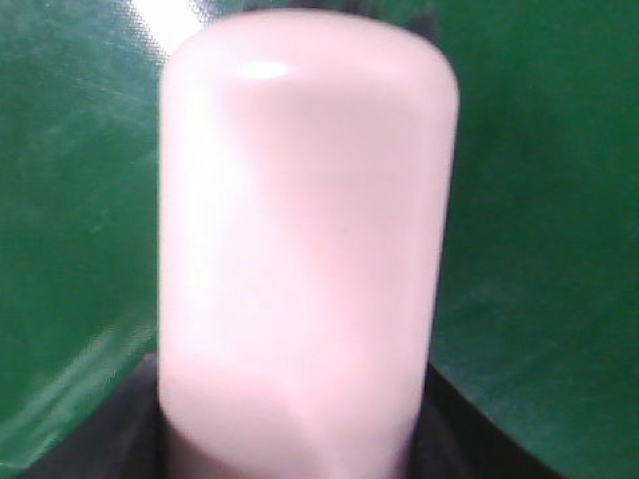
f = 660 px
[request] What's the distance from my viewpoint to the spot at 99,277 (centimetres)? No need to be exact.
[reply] 23 cm
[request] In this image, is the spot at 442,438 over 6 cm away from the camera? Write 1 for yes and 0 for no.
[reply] 1
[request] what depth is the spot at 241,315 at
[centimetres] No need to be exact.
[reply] 9 cm
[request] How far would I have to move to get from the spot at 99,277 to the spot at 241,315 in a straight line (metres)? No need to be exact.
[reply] 0.16 m
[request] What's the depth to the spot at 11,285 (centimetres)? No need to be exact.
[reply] 23 cm
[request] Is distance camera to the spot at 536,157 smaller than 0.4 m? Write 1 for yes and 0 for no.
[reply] 1
